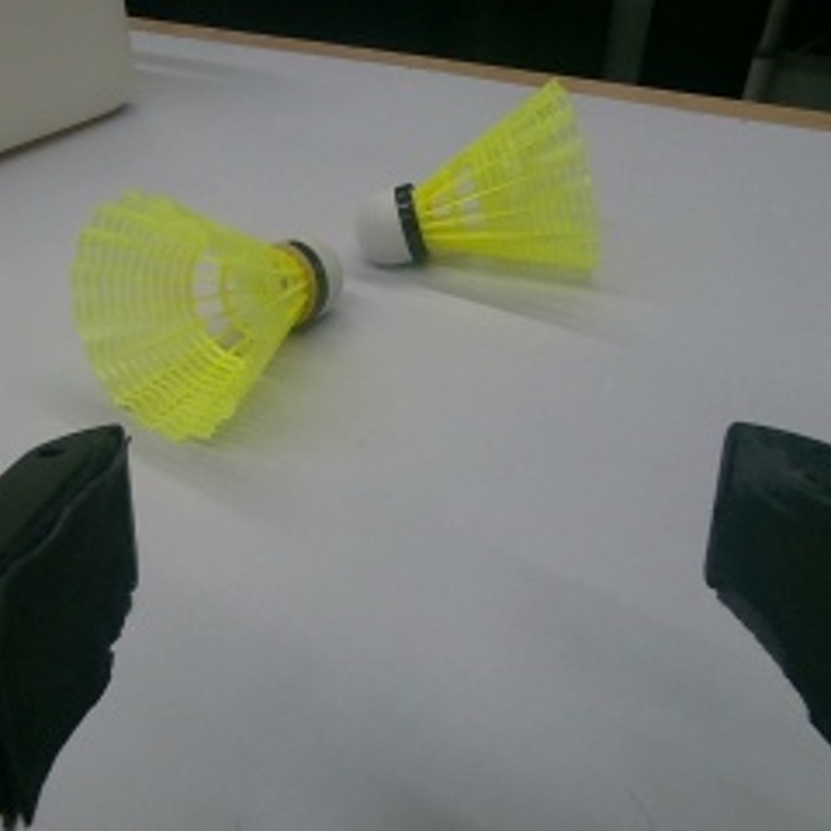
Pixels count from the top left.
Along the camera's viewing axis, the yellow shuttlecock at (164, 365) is 22 cm out.
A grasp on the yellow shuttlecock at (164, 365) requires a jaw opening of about 6 cm.
